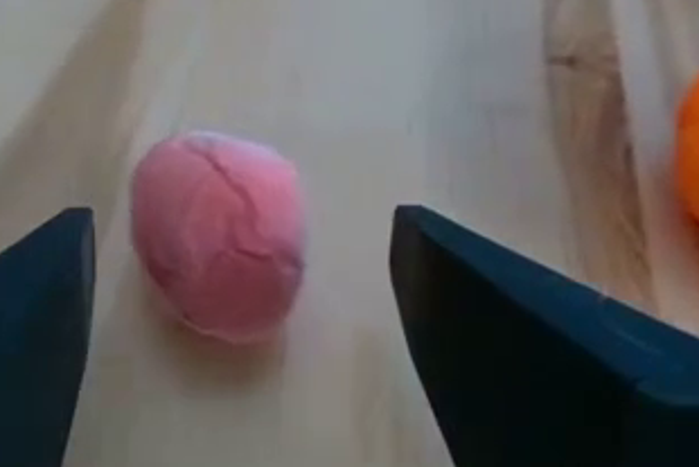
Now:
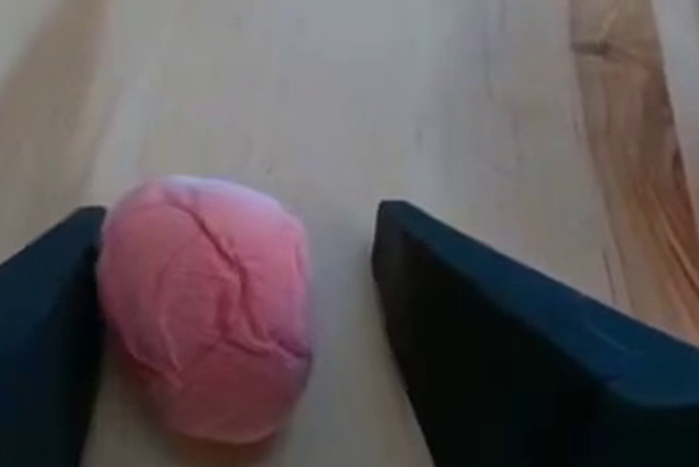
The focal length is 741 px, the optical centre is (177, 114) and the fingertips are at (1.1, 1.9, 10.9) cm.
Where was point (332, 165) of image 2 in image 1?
[336, 145]
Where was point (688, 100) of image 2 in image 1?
[641, 104]
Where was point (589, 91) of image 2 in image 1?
[557, 95]
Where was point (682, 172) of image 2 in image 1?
[632, 161]
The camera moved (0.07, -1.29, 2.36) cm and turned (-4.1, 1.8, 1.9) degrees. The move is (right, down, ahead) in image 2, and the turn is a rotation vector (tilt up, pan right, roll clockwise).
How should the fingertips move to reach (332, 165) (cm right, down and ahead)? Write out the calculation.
Match in image 1: (336, 145)
Lens distortion: small
Corrected for the turn = (336, 145) rotated by (4.1, -1.8, -1.9) degrees = (312, 87)
Disparity in y = 87 − 165 = -78 px
Pixels from centre = 87 − 114 = -27 px
Depth = (focal length × move down − pixels from centre × move ahead) / disparity = (741 × (-1.29) − (-27) × 2.36) / (-78) = (-955.89 − (-63.72)) / (-78) = -892.17 / (-78) = 11.4 cm
Right of the camera = (x − centre x) × depth / focal length = (332 − 177) × 11.4 / 741 = 2.4 cm
Down from the camera = (y − centre y) × depth / focal length = (165 − 114) × 11.4 / 741 = 0.8 cm
Offset = (right, down, depth) − fingertips = (2.4, 0.8, 11.4) − (1.1, 1.9, 10.9) = (1.3, -1.1, 0.5) cm
Between the fingers? maybe
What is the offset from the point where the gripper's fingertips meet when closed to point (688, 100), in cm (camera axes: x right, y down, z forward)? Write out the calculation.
Match in image 1: (641, 104)
Lens distortion: small
Corrected for the turn = (641, 104) rotated by (4.1, -1.8, -1.9) degrees = (610, 37)
Disparity in x = 610 − 688 = -78 px
Pixels from centre = 610 − 177 = 433 px
Depth = (focal length × move right − pixels from centre × move ahead) / disparity = (741 × 0.07 − 433 × 2.36) / (-78) = (51.87 − 1021.88) / (-78) = -970.01 / (-78) = 12.4 cm
Right of the camera ≈ 8.7 cm
Down from the camera ≈ -0.2 cm
Offset = (right, down, depth) − fingertips = (8.7, -0.2, 12.4) − (1.1, 1.9, 10.9) = (7.6, -2.1, 1.5) cm
Between the fingers? no
